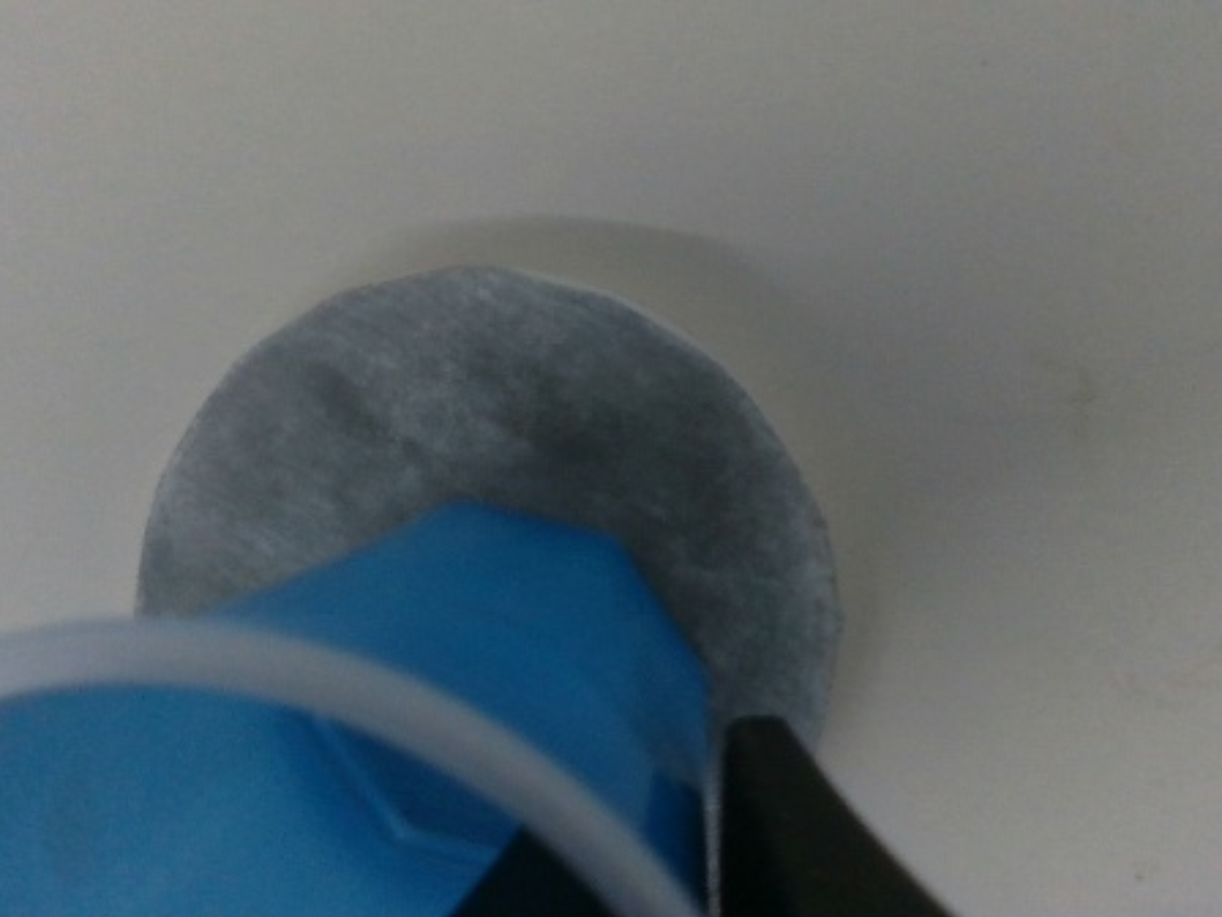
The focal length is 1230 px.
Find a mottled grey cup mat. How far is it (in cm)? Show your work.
Position in the image: (560, 410)
Endpoints: (197, 417), (826, 537)
Size in pixels = sqrt((826 - 197)^2 + (537 - 417)^2) = 640 px
True size ≈ 8.5 cm
Depth = focal length * true size / size in pixels = 1230 * 8.5 / 640 = 16.3 cm
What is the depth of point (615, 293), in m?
0.158
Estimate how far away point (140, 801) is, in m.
0.159
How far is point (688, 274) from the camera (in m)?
0.157
